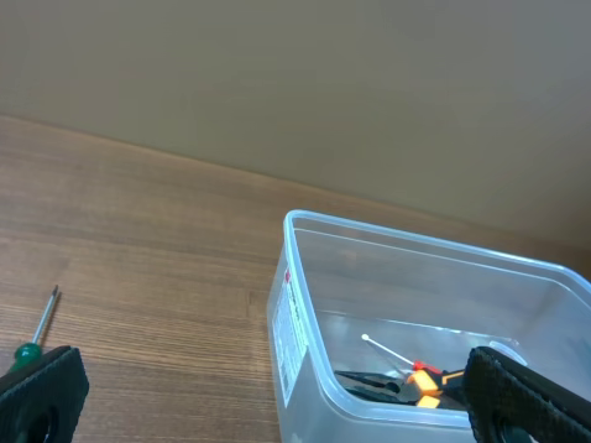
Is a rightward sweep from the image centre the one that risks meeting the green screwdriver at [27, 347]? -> no
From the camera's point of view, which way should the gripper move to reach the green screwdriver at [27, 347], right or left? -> left
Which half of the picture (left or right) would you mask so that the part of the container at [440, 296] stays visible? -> left
